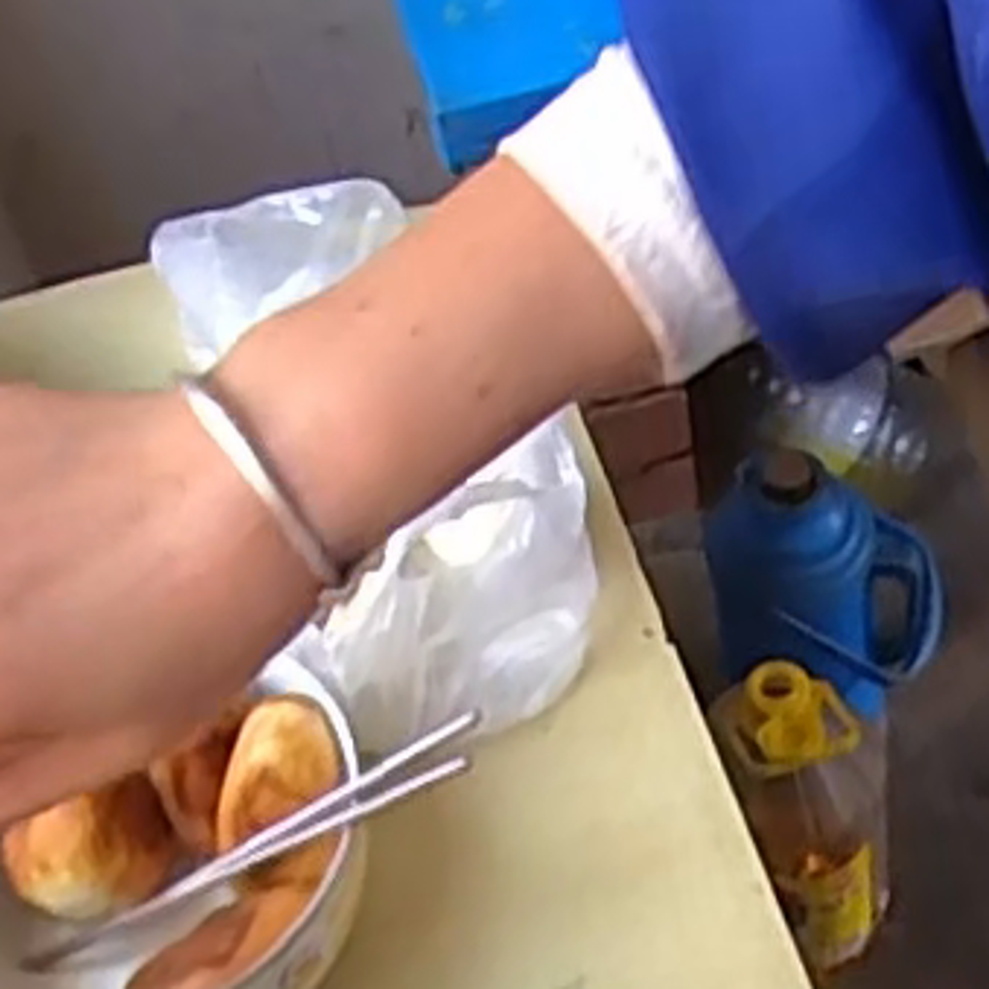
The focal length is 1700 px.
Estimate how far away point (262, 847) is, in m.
0.683
